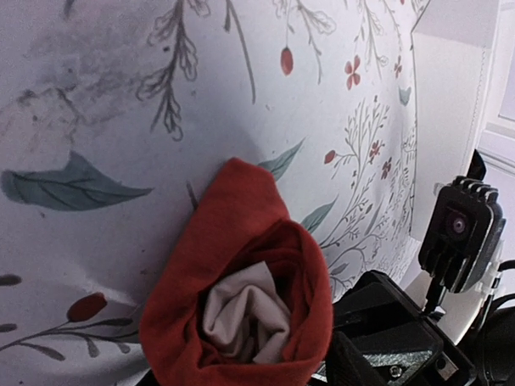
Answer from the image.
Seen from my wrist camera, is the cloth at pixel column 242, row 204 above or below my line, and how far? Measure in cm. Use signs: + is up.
5.5
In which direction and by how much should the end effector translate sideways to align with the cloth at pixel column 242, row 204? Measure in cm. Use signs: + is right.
-0.5
